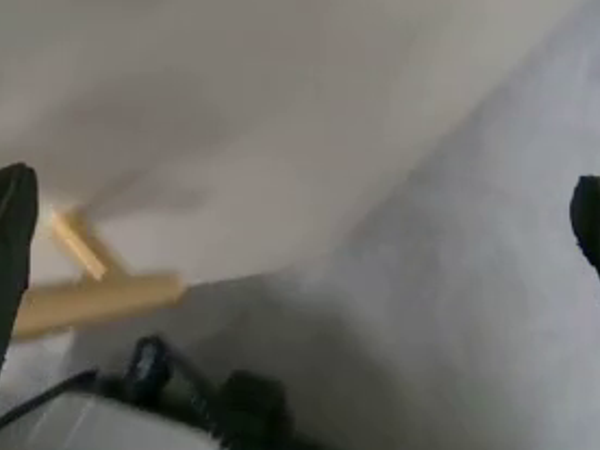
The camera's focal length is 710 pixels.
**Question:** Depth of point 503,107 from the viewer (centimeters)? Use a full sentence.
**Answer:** Point 503,107 lies at roughly 72.4 cm from the camera.

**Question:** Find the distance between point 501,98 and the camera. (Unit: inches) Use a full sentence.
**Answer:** Looking through the camera, point 501,98 is about 28.4 in away.

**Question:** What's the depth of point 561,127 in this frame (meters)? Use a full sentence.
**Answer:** Point 561,127 appears at a camera distance of 0.713 m.

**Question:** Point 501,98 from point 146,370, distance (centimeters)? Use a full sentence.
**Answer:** The straight-line distance between point 501,98 and point 146,370 is 43.0 cm.

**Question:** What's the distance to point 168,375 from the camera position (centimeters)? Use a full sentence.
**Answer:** Point 168,375 has a depth from the camera of 58.5 cm.

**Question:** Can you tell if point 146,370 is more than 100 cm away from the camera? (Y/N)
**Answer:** N

